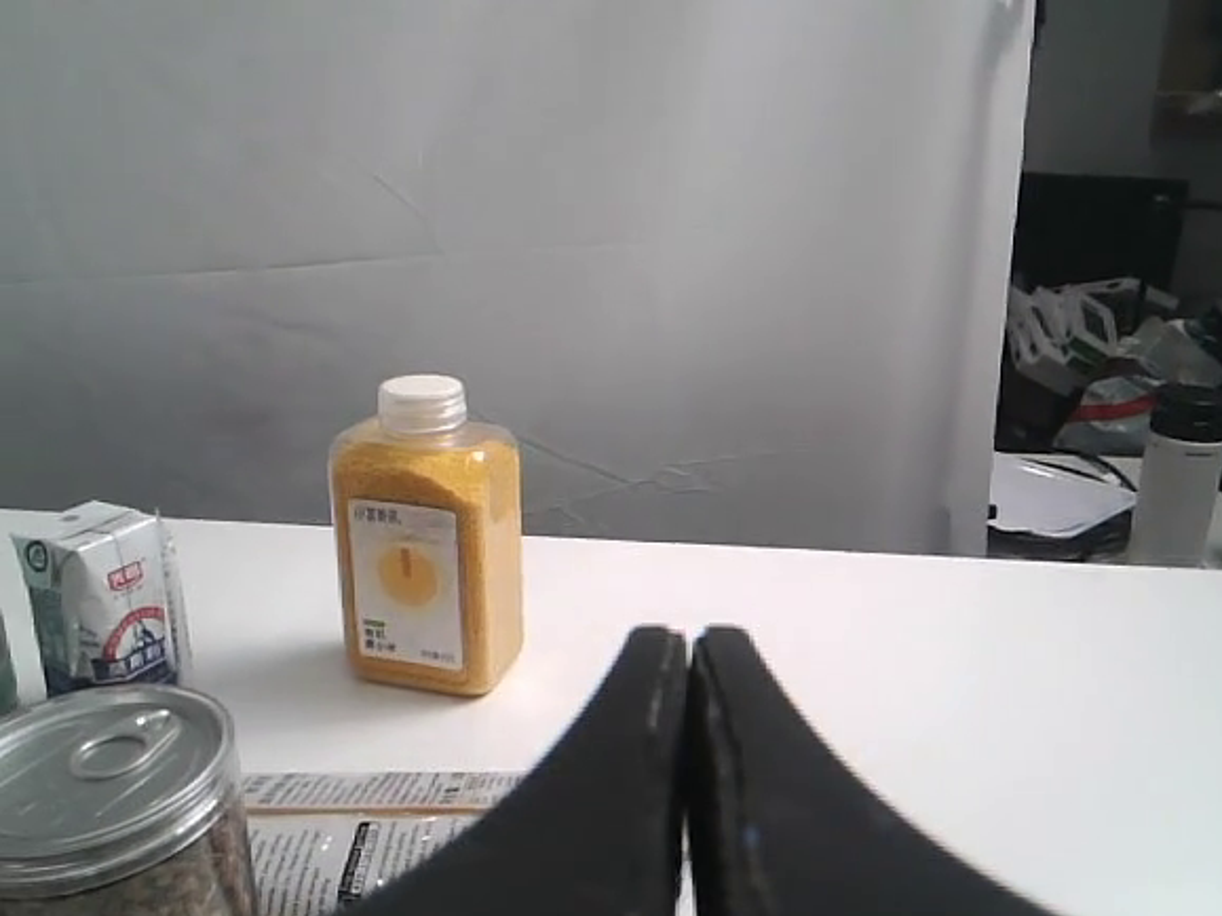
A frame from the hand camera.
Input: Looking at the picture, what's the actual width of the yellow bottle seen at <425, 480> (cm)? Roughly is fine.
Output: 9
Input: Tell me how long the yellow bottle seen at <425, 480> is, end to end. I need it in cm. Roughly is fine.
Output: 16
